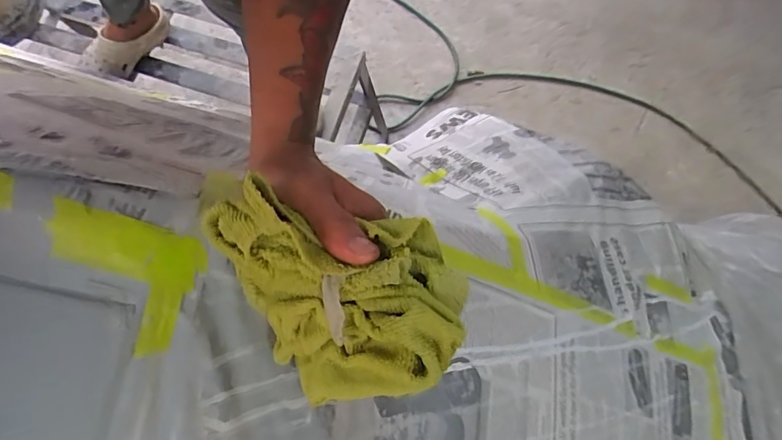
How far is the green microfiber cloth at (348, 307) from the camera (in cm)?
26.4
